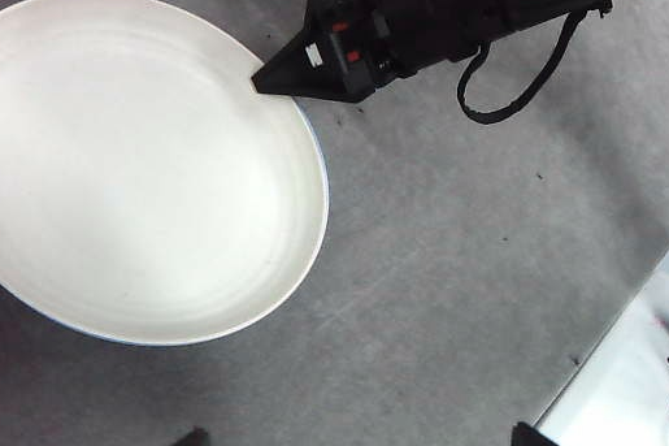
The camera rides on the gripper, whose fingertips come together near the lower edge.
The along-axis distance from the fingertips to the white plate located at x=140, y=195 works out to 0.220 meters.
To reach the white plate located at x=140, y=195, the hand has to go left.
